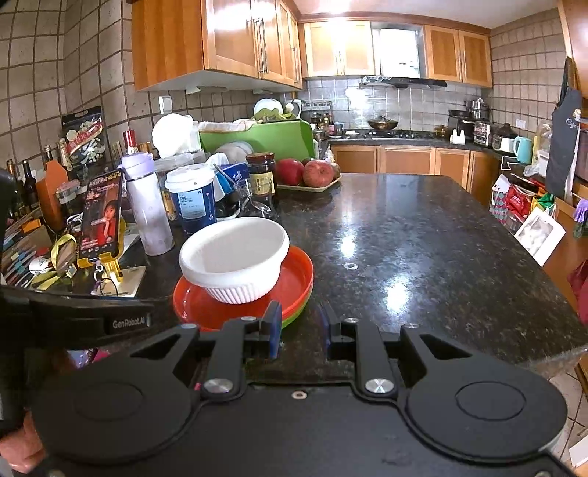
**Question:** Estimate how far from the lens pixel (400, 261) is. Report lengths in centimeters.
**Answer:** 41.3cm.

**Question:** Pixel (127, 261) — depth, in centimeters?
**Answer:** 47.5cm, roughly.

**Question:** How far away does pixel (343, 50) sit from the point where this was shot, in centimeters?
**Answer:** The depth is 239.0cm.

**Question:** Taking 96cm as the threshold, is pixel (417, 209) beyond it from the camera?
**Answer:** nope

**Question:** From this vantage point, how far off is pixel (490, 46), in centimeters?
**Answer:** It's 192.8cm away.

